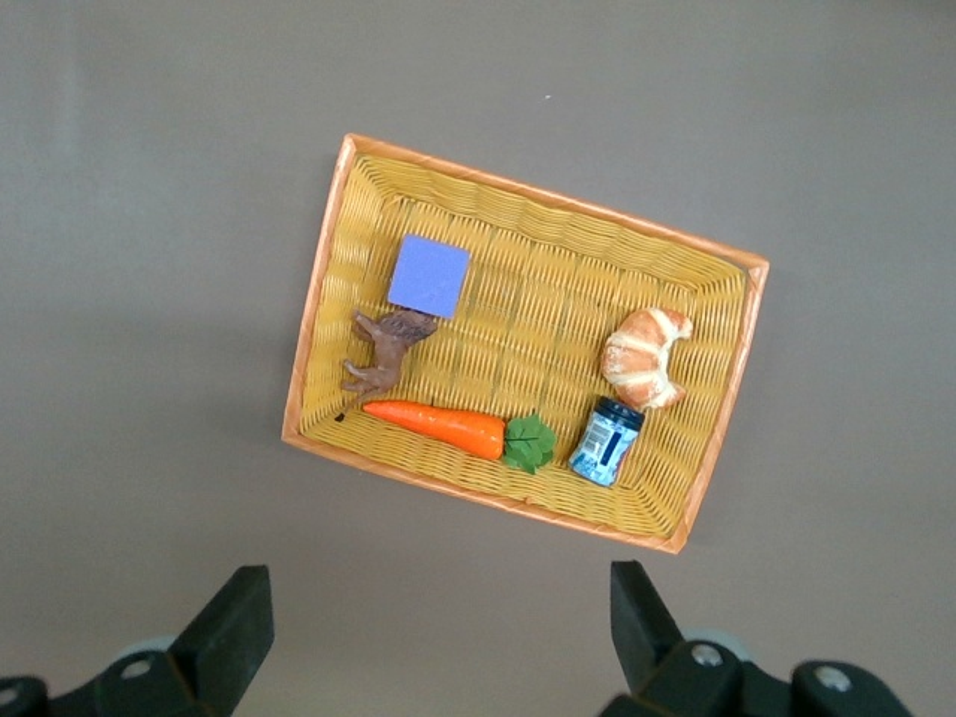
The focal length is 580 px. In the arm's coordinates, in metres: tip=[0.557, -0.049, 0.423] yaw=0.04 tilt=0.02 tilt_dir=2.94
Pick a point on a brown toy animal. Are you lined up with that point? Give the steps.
Brown toy animal: at (399, 329)
Going straight down, the gripper lands at: (475, 374)
Gap right in the picture ~ -0.071 m
Gap up in the picture ~ 0.048 m
Picture right, in the arm's axes = (cos(yaw), sin(yaw)) = (cos(0.04), sin(0.04)) = (0.999, 0.040)
Picture up, in the arm's axes = (-sin(yaw), cos(yaw)) = (-0.040, 0.999)
Move = gap right * picture right + gap up * picture up = -0.071 * (0.999, 0.040) + 0.048 * (-0.040, 0.999) = (-0.073, 0.045) m
Target = tip + move = (0.557, -0.049) + (-0.073, 0.045) = (0.484, -0.004) m
Distance to move = sqrt((-0.073)**2 + 0.045**2) = 0.086 m
Lined up (within 0.02 m)? 0.086 >= 0.02, so no
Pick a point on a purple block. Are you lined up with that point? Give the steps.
Purple block: at (429, 269)
Going straight down, the gripper lands at: (475, 374)
Gap right in the picture ~ -0.038 m
Gap up in the picture ~ 0.102 m
Picture right, in the arm's axes = (cos(yaw), sin(yaw)) = (cos(0.04), sin(0.04)) = (0.999, 0.040)
Picture up, in the arm's axes = (-sin(yaw), cos(yaw)) = (-0.040, 0.999)
Move = gap right * picture right + gap up * picture up = -0.038 * (0.999, 0.040) + 0.102 * (-0.040, 0.999) = (-0.042, 0.100) m
Target = tip + move = (0.557, -0.049) + (-0.042, 0.100) = (0.515, 0.051) m
Distance to move = sqrt((-0.042)**2 + 0.100**2) = 0.108 m
Lined up (within 0.02 m)? 0.108 >= 0.02, so no
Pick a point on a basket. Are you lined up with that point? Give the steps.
Basket: at (562, 268)
Going straight down, the gripper lands at: (475, 374)
Gap right in the picture ~ 0.086 m
Gap up in the picture ~ 0.105 m
Picture right, in the arm's axes = (cos(yaw), sin(yaw)) = (cos(0.04), sin(0.04)) = (0.999, 0.040)
Picture up, in the arm's axes = (-sin(yaw), cos(yaw)) = (-0.040, 0.999)
Move = gap right * picture right + gap up * picture up = 0.086 * (0.999, 0.040) + 0.105 * (-0.040, 0.999) = (0.082, 0.108) m
Target = tip + move = (0.557, -0.049) + (0.082, 0.108) = (0.639, 0.059) m
Distance to move = sqrt(0.082**2 + 0.108**2) = 0.136 m
Lined up (within 0.02 m)? 0.136 >= 0.02, so no
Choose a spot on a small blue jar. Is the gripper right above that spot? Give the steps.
Small blue jar: at (616, 424)
Going straight down, the gripper lands at: (475, 374)
Gap right in the picture ~ 0.133 m
Gap up in the picture ~ -0.043 m
Picture right, in the arm's axes = (cos(yaw), sin(yaw)) = (cos(0.04), sin(0.04)) = (0.999, 0.040)
Picture up, in the arm's axes = (-sin(yaw), cos(yaw)) = (-0.040, 0.999)
Move = gap right * picture right + gap up * picture up = 0.133 * (0.999, 0.040) + (-0.043) * (-0.040, 0.999) = (0.135, -0.038) m
Target = tip + move = (0.557, -0.049) + (0.135, -0.038) = (0.692, -0.087) m
Distance to move = sqrt(0.135**2 + (-0.038)**2) = 0.140 m
Lined up (within 0.02 m)? 0.140 >= 0.02, so no
